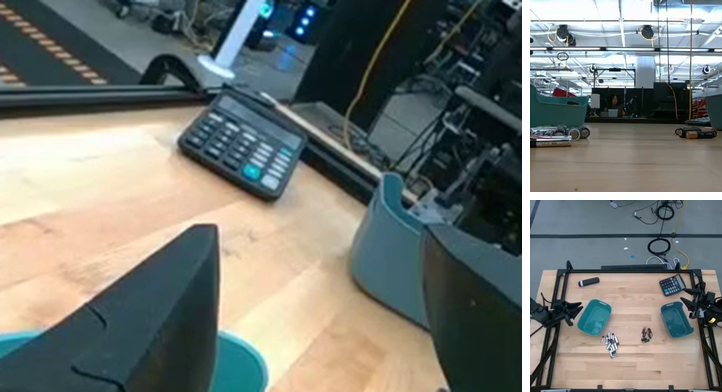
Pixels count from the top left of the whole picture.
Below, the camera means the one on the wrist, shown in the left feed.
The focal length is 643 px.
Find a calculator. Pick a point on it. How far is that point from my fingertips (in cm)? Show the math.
Where the fingertips would meet: pixel (321, 259), depth ≈ 11.0 cm
Calculator: pixel (248, 147), depth ≈ 69.1 cm
Forward = object depth - fingertip depth = 69.1 - 11.0 = 58.1 cm
Right of the fingertips ≈ -2.5 cm
Down from the fingertips ≈ -1.8 cm
Straight-line distance = √(forward² + right² + down²) = √(58.1² + (-2.5)² + (-1.8)²) = 58.2 cm
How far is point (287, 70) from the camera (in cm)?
557.0
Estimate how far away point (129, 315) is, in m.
0.072
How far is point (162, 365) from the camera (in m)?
0.071
